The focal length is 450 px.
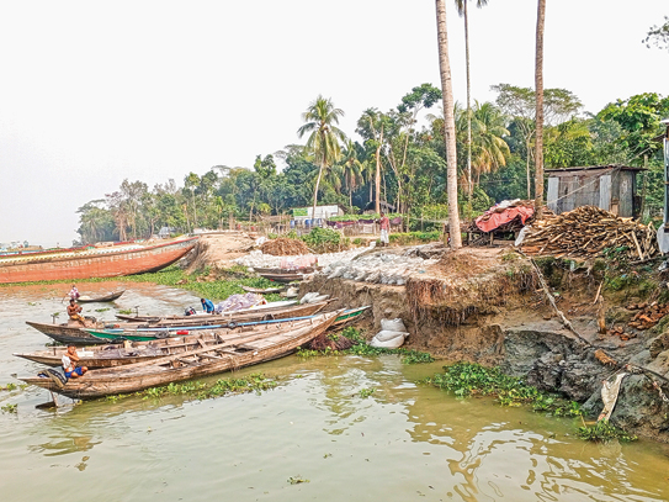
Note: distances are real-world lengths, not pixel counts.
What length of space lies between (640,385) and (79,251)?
3824 cm

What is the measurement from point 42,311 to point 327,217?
87.9 feet

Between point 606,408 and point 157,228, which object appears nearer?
point 606,408

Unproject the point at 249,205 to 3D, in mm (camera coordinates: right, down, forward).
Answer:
(-10621, -5684, 56101)

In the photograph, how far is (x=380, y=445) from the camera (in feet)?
22.8

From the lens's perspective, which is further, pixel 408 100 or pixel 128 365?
pixel 408 100

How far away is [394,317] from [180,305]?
1241cm

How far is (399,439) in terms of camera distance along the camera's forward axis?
23.4ft

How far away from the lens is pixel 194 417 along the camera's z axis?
823cm

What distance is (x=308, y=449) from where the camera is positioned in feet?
22.7

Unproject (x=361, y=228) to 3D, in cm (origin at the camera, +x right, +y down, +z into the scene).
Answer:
(209, -175, 3590)

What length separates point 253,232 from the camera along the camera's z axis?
39.1 m

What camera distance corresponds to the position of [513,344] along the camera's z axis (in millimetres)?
9594

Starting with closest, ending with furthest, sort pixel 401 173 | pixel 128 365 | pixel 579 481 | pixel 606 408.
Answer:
pixel 579 481 → pixel 606 408 → pixel 128 365 → pixel 401 173

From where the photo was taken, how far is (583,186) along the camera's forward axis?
14.4 m

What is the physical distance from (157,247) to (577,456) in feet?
106

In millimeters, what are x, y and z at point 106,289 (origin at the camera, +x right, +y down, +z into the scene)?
(-14520, 2422, 28265)

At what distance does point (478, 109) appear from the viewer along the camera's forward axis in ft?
120

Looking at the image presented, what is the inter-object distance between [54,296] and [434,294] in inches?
957

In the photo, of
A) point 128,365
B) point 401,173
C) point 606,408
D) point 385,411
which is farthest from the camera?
point 401,173

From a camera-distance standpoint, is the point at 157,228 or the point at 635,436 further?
the point at 157,228

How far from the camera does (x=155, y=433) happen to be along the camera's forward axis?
7.58 meters

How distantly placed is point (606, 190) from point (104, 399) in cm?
1460
